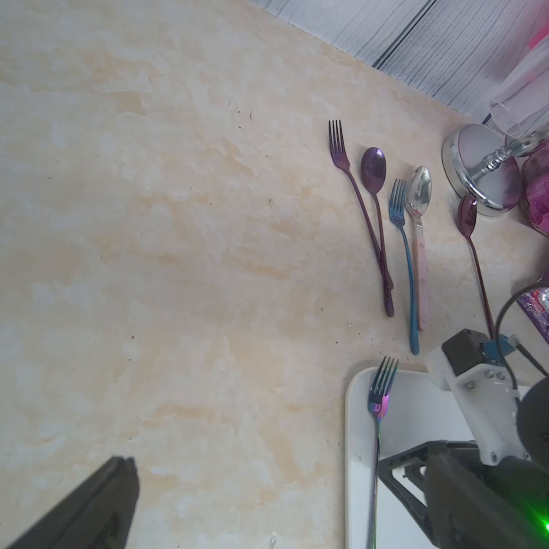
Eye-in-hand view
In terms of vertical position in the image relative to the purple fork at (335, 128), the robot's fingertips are further down.
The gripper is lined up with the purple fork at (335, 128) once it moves 8.8 centimeters to the right and 7.5 centimeters up.
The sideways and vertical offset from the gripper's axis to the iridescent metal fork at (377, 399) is 11.1 centimeters to the right and 14.6 centimeters down.
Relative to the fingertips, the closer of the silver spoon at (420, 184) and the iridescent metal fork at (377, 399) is the iridescent metal fork.
